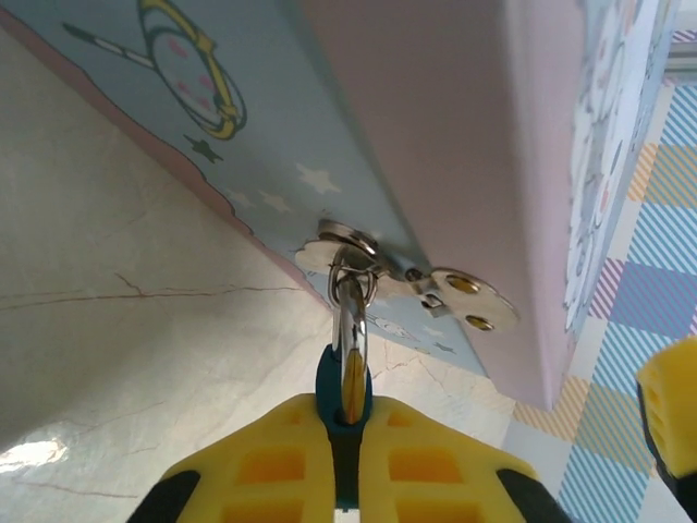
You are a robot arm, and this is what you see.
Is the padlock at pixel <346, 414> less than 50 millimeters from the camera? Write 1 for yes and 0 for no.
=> 0
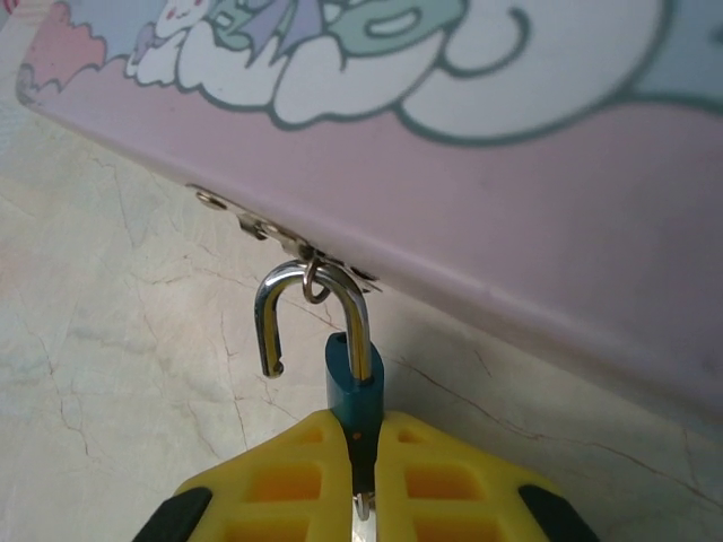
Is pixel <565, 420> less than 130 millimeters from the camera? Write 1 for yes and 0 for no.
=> 1
